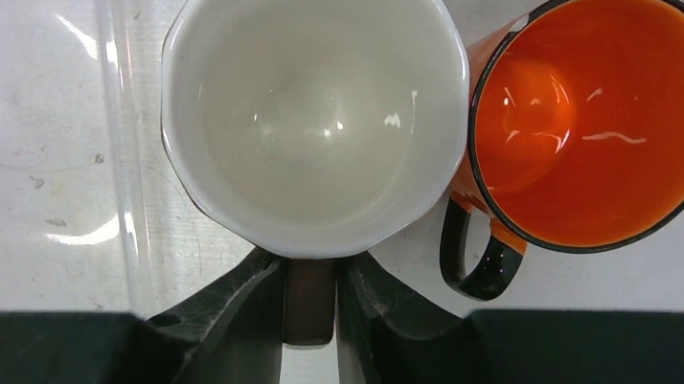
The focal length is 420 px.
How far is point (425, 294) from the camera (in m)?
0.24
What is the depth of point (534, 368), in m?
0.03
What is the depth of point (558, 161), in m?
0.21
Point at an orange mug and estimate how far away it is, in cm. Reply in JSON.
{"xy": [599, 103], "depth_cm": 19.0}
